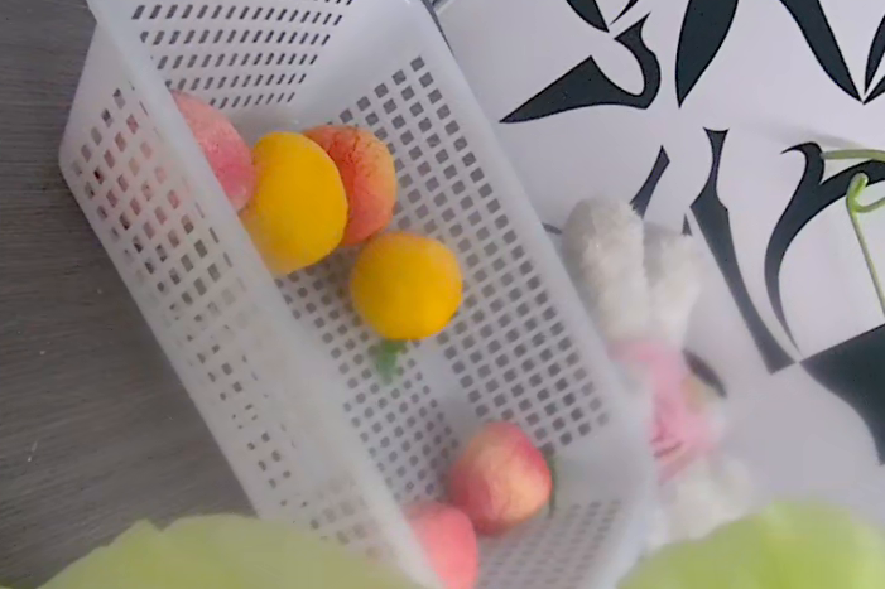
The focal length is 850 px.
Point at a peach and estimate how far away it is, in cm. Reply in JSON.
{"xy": [500, 479], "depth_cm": 49.4}
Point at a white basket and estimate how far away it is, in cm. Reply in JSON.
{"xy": [264, 23], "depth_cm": 44.6}
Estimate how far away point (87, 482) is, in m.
0.346
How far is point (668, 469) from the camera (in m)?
0.654
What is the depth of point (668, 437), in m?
0.661
